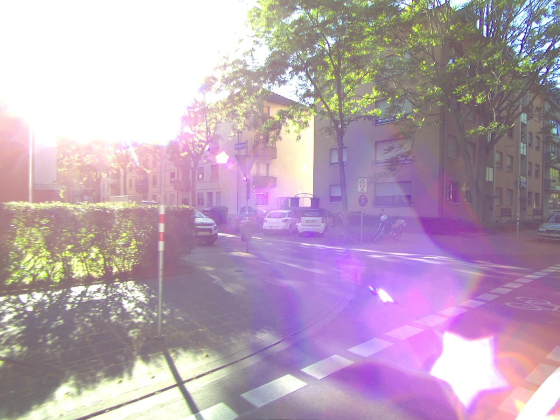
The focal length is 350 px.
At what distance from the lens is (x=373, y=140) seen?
25.1 meters

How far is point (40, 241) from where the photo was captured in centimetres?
594

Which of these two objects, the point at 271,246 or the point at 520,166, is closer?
the point at 271,246

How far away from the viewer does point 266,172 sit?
115ft

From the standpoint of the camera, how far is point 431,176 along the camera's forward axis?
72.0 ft

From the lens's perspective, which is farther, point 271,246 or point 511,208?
point 511,208

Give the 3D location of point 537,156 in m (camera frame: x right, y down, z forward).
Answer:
(26.11, -5.21, 35.19)

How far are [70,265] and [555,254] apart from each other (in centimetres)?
1428

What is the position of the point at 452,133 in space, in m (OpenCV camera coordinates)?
(11.31, -4.82, 22.70)

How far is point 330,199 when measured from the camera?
28413 mm

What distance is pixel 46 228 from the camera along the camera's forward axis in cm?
604

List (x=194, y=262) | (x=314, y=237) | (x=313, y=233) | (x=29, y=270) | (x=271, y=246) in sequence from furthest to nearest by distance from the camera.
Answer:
1. (x=313, y=233)
2. (x=314, y=237)
3. (x=271, y=246)
4. (x=194, y=262)
5. (x=29, y=270)

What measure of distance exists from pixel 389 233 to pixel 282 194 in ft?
68.3

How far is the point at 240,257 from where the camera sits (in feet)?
32.4

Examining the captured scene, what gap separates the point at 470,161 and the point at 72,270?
987 inches

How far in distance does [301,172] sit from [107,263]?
32.3 metres

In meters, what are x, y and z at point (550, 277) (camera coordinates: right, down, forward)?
(5.93, 1.41, 7.64)

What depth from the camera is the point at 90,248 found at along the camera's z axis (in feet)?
20.2

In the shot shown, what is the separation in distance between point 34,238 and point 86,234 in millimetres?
918

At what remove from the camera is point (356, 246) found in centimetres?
1448

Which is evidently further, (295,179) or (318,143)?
(295,179)

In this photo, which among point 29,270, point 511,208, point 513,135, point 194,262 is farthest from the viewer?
point 513,135

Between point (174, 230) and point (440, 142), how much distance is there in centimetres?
1924
